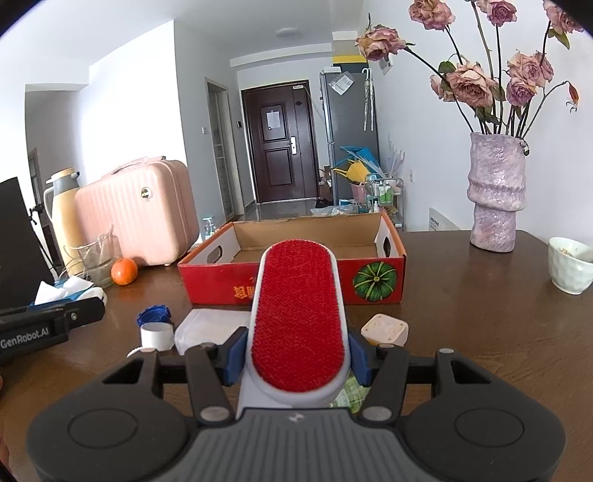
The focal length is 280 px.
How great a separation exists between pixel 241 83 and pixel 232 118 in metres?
0.832

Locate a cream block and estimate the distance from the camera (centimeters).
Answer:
(384, 328), 26.4 centimeters

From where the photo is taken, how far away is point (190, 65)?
2318 mm

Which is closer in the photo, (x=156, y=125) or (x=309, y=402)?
(x=309, y=402)

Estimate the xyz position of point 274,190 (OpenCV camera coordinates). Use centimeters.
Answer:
(-40.5, -136.2, 469.1)

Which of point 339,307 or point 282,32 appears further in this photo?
point 282,32

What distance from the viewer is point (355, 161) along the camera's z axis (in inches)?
97.42

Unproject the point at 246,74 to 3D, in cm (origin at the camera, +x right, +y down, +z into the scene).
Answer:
(-85.9, -325.6, 376.5)

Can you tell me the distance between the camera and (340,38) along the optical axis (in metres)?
2.598

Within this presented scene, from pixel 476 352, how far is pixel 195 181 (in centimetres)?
297.8

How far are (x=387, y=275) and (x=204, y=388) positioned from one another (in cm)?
30.3

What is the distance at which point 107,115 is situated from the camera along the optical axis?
7.368ft

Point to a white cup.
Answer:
[569, 265]

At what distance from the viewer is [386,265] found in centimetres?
32.9

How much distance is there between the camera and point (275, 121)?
13.679ft

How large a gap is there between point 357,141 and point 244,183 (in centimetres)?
210.2

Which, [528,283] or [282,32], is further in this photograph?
[282,32]

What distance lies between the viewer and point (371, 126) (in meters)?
2.591

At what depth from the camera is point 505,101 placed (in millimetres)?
337
